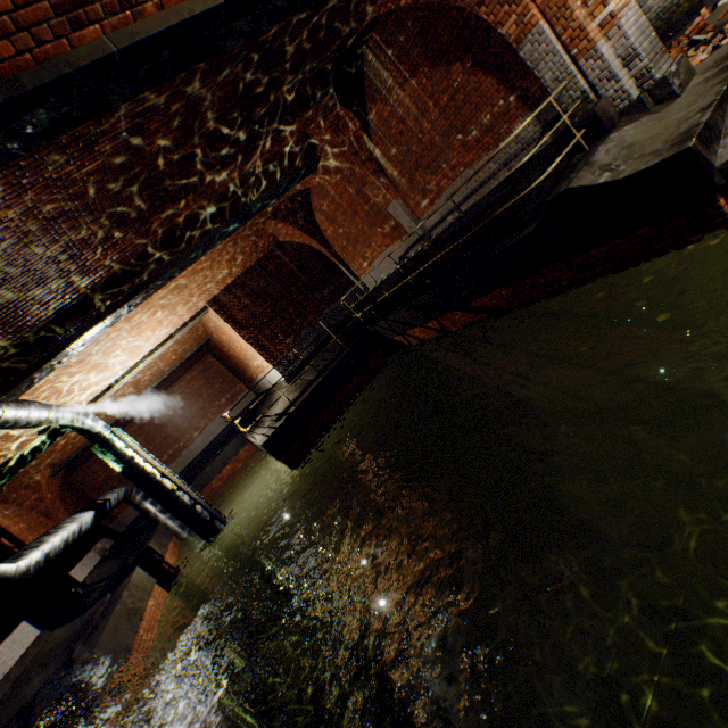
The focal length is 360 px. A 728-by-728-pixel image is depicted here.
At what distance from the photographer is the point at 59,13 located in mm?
2855

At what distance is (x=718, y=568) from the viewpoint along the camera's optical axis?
17.4ft

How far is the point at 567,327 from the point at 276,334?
9.54 metres

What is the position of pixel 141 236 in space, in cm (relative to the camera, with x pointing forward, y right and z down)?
(662, -405, -233)

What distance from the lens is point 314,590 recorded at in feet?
41.2

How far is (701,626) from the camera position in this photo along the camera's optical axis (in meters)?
5.00

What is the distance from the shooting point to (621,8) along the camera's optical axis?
5.34 meters

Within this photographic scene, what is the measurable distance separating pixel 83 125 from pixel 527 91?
22.8 ft

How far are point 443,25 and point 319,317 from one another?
361 inches

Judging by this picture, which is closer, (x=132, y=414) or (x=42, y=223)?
(x=42, y=223)

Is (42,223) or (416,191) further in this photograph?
(416,191)

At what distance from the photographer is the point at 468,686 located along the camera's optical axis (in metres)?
6.82

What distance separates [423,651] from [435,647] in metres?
0.30

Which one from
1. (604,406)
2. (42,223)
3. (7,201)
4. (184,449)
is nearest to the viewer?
(7,201)

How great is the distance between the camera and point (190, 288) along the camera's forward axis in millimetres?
11117

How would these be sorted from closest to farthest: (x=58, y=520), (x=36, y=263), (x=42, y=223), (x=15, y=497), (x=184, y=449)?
(x=42, y=223) < (x=36, y=263) < (x=15, y=497) < (x=58, y=520) < (x=184, y=449)

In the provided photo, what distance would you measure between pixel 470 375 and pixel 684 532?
5.56 m

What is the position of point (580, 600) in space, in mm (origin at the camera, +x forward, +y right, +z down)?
(6500, 3870, 4215)

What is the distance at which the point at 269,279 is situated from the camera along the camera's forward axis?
13531mm

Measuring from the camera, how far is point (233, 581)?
15.7 metres

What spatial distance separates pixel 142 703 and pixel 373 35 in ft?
44.3

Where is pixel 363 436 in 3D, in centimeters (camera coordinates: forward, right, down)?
(1167, -2, 232)

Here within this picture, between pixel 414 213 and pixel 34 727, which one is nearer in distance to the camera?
pixel 34 727
